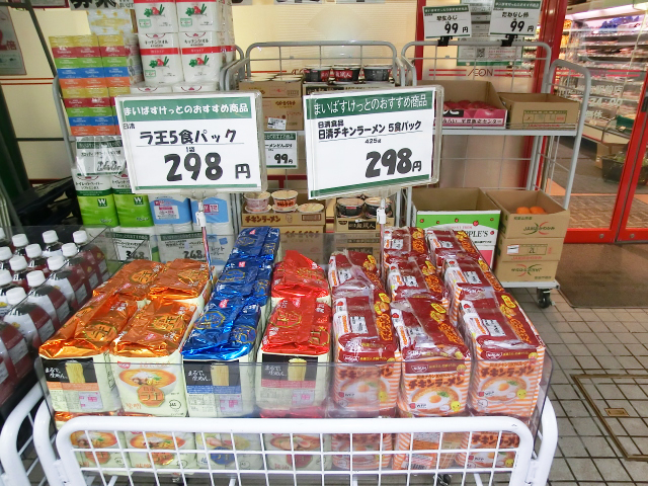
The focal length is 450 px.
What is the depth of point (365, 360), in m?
0.804
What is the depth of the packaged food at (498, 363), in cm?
86.1
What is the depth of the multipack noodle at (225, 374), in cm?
93.7
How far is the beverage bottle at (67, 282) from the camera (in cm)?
121.1
